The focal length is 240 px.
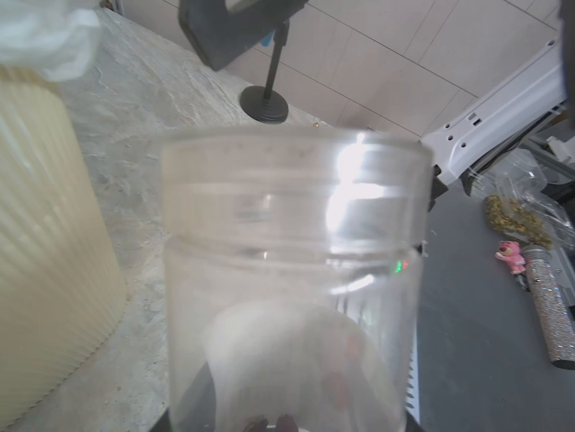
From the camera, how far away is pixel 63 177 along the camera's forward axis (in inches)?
4.98

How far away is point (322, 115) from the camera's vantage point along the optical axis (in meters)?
0.685

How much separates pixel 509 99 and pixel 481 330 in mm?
337

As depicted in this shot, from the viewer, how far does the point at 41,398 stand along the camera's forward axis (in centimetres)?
20.6

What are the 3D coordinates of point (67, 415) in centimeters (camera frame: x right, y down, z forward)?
(-19.7, 16.7, 20.7)

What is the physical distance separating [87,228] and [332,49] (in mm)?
608

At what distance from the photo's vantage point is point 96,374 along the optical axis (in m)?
0.228

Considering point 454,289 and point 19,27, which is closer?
point 19,27

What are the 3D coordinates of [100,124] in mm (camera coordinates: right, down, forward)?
(-301, -138, 393)

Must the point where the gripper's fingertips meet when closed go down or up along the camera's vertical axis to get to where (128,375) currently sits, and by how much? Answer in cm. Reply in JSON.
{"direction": "down", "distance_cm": 9.5}

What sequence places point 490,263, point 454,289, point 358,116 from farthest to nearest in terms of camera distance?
point 358,116
point 490,263
point 454,289

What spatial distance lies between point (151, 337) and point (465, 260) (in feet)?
1.846

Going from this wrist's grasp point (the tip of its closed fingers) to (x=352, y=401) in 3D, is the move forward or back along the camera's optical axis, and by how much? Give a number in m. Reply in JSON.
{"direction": "back", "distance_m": 0.049}

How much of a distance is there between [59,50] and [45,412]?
0.915ft

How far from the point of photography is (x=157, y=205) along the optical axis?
0.348 metres

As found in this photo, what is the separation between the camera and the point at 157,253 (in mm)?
310

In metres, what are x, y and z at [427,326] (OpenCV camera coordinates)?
(0.221, 0.164, 0.374)

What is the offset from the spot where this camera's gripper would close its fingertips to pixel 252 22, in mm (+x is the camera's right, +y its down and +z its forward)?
(-14, -125, 5)

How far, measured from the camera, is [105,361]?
236 mm

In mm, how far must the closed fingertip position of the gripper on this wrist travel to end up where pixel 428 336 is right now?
369

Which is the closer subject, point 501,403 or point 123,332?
point 123,332

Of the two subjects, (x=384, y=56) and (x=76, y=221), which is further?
(x=384, y=56)

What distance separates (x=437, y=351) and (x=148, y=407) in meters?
0.384

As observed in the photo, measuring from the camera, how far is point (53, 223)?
0.132m

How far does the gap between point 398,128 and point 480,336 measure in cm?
47.8

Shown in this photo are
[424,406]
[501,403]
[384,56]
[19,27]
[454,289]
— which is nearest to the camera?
[19,27]

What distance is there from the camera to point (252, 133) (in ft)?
0.157
